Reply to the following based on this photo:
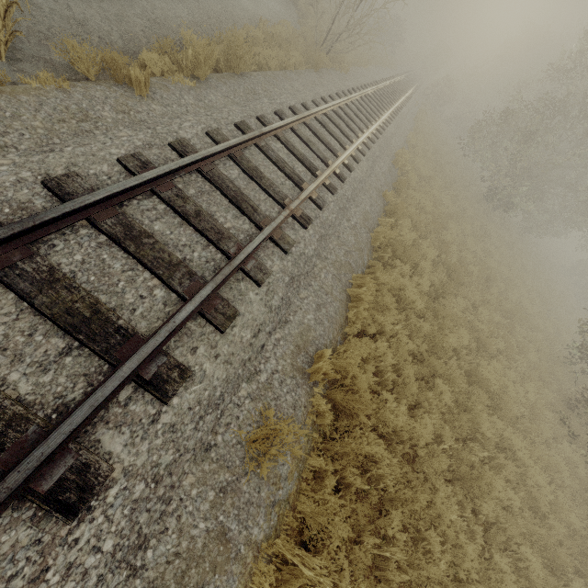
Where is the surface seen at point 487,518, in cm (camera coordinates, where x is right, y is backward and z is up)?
(365, -555, -424)

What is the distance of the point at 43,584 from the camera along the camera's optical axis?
1.89m

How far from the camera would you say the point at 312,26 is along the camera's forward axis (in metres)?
17.5

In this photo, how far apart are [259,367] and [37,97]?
4539 mm

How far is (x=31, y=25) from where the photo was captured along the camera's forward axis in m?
5.17

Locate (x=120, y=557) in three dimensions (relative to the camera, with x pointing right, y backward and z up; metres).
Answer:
(-1.30, -2.21, -1.98)

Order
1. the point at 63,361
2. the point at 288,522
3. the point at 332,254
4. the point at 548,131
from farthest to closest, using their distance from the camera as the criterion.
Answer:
the point at 548,131
the point at 332,254
the point at 288,522
the point at 63,361

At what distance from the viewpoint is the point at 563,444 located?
29.0 feet

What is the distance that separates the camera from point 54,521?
2.04 metres

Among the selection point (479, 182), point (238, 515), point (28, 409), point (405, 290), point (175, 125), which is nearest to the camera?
point (28, 409)

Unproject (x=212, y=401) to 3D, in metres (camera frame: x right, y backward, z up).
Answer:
(-0.87, -3.13, -1.14)

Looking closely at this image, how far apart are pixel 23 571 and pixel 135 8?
35.6ft

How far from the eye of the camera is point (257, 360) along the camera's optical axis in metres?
3.81

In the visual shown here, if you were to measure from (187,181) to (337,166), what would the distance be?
4866 mm

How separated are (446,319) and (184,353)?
7019 millimetres

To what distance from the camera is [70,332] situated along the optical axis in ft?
8.49

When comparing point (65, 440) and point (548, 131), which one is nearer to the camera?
point (65, 440)

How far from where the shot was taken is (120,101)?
4.65m

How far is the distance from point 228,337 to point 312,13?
79.8 ft

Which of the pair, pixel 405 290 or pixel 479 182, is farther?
pixel 479 182

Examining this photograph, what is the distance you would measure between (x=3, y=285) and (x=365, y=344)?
487cm

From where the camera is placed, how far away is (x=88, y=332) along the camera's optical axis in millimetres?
2670
